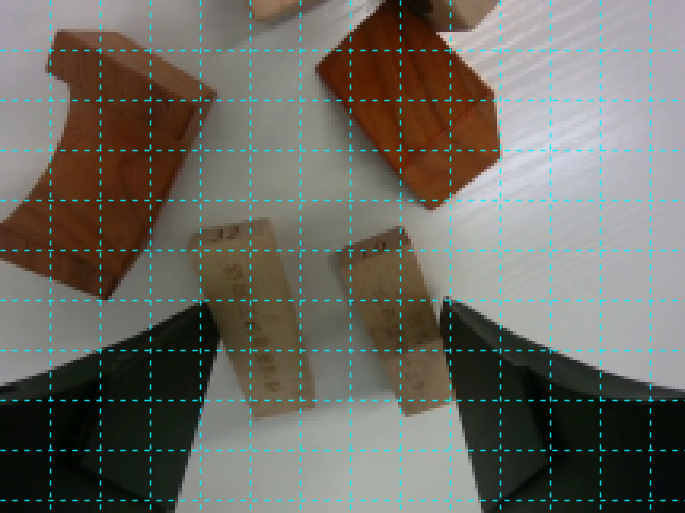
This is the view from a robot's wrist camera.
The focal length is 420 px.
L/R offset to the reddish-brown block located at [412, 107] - right by 0.9 inches
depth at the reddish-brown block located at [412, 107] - 4.1 inches
